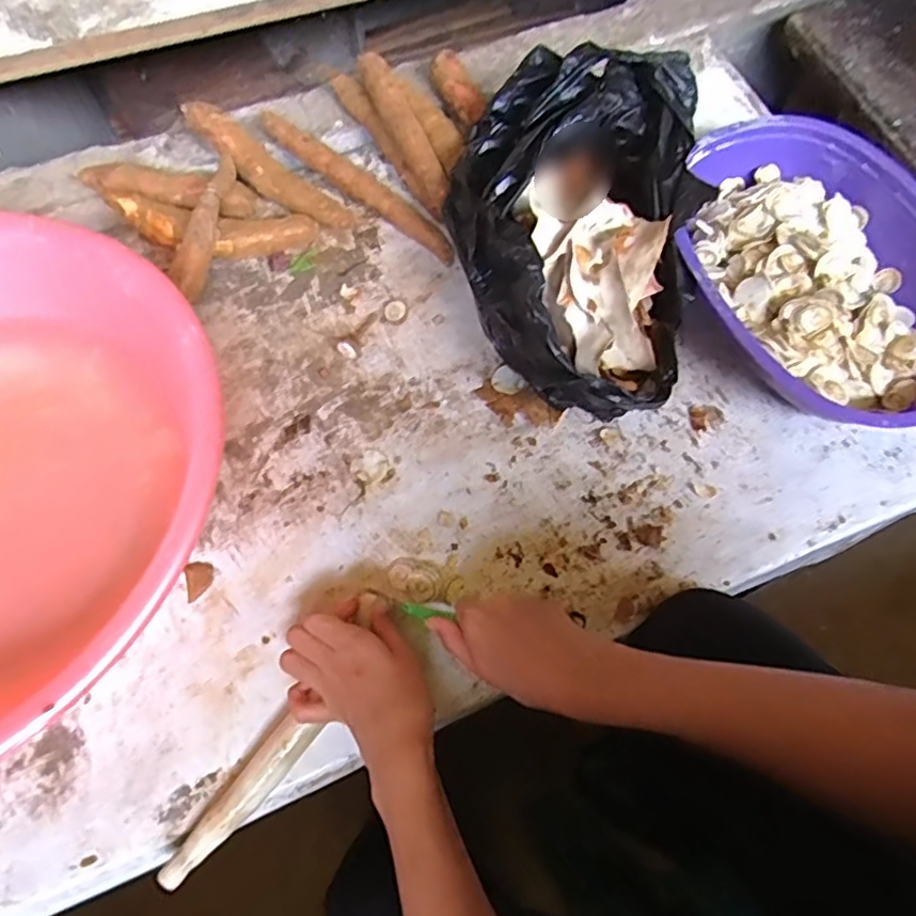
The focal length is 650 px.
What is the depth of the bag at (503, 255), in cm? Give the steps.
Endpoints: (595, 42), (595, 417)
Physical size ≈ 31.9 cm
Apparent size = 417 − 42 = 375 px
Distance from the camera = focal length × physical size / apparent size = 650 × 31.9 / 375 = 55.3 cm
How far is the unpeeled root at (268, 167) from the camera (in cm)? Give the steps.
Endpoints: (181, 105), (339, 228)
Physical size ≈ 19.5 cm
Apparent size = √((339 − 181)² + (228 − 105)²) = 200 px
Distance from the camera = focal length × physical size / apparent size = 650 × 19.5 / 200 = 63.4 cm
